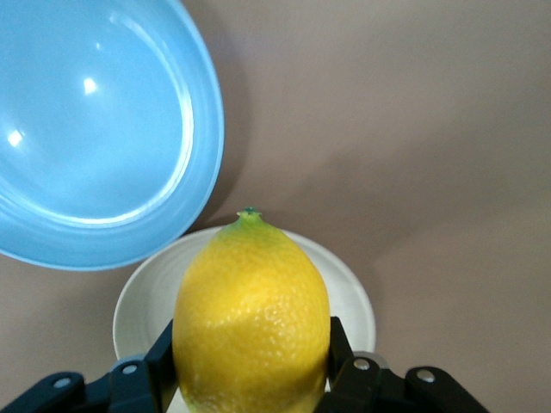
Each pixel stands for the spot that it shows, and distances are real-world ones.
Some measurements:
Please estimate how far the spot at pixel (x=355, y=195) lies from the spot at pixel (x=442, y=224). 70 mm.
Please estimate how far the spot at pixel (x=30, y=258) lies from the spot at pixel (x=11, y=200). 42 mm.
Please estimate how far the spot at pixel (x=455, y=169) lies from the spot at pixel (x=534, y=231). 82 mm.
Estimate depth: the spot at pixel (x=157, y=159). 217 mm.
